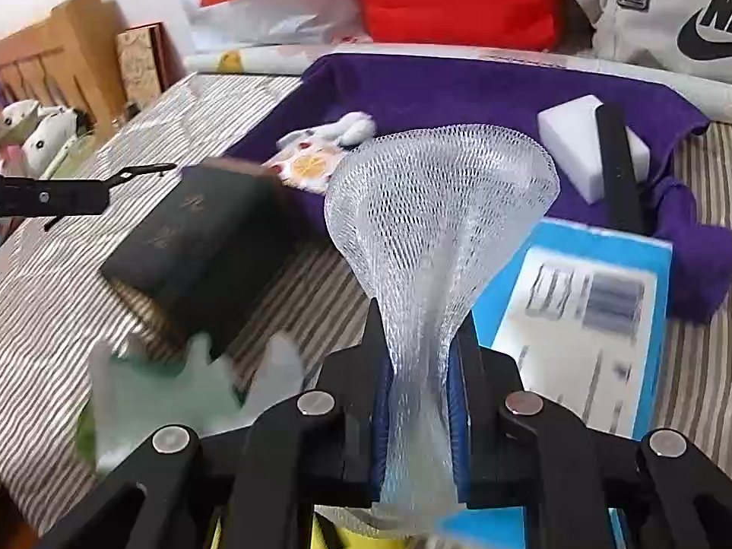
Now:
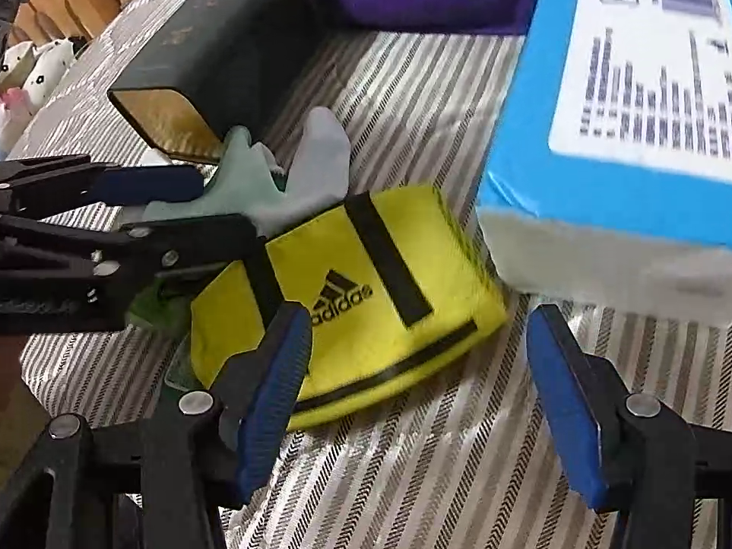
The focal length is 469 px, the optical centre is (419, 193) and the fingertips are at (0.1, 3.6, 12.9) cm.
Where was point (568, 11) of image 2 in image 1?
[496, 319]
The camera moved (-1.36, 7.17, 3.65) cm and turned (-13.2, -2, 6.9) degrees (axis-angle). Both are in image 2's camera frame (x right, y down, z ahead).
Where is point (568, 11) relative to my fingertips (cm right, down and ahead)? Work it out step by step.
Match in image 1: (496, 319)
Lens distortion: too large to triangulate
Depth ≈ 16.1 cm
Right of the camera ≈ 5.6 cm
Down from the camera ≈ -6.9 cm
Offset = (right, down, depth) - fingertips = (5.6, -6.9, 16.1) - (0.1, 3.6, 12.9) = (5.5, -10.5, 3.2) cm
Between the fingers? no
